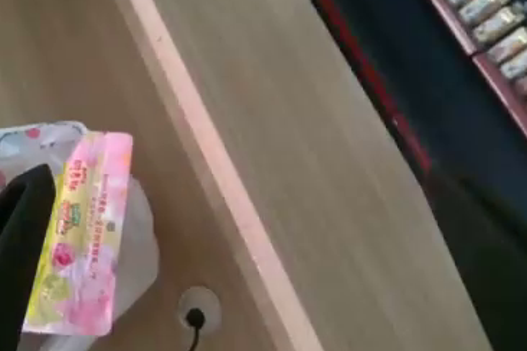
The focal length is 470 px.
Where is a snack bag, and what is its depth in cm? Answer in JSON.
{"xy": [72, 301], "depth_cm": 34.9}
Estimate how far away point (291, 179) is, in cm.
36.4
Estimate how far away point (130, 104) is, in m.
0.66
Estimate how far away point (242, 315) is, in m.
0.60
